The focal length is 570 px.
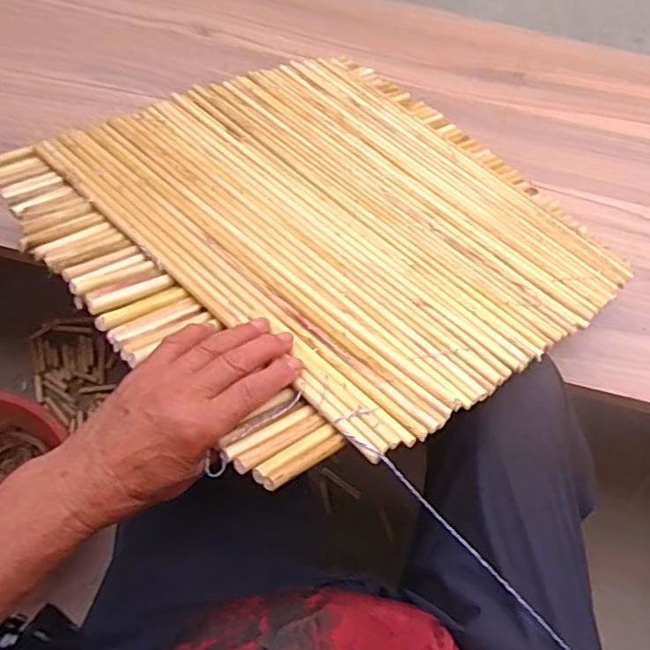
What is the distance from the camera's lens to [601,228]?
614 mm

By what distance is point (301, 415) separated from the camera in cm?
36.9

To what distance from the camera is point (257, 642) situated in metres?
0.344

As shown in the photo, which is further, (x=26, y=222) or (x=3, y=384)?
(x=3, y=384)

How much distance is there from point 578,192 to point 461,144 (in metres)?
0.148

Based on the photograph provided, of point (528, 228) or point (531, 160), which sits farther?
point (531, 160)

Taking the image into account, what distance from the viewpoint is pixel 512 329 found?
1.442 feet

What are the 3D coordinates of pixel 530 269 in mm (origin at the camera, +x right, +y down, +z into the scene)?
(189, -51, 503)

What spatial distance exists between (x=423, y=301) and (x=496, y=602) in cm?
22.3

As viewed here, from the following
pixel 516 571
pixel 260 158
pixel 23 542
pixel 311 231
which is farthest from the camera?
pixel 260 158

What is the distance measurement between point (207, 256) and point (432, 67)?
0.447 meters

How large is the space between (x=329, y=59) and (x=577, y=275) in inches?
15.80

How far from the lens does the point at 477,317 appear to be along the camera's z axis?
1.461 feet

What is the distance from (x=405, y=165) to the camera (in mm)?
581

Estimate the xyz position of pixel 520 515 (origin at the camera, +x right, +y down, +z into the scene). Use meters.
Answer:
(0.143, 0.137, 0.399)

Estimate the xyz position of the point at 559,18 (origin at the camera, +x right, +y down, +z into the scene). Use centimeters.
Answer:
(47.2, -61.0, 109.3)

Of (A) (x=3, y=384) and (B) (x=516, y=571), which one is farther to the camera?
(A) (x=3, y=384)

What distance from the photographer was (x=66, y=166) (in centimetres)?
53.2

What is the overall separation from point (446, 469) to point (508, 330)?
12.1cm

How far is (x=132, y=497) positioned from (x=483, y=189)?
0.430 m

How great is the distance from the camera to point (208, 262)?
17.86 inches

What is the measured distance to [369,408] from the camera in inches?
14.52

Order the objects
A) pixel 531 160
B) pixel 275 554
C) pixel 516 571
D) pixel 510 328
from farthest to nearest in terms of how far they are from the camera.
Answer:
pixel 275 554
pixel 531 160
pixel 510 328
pixel 516 571
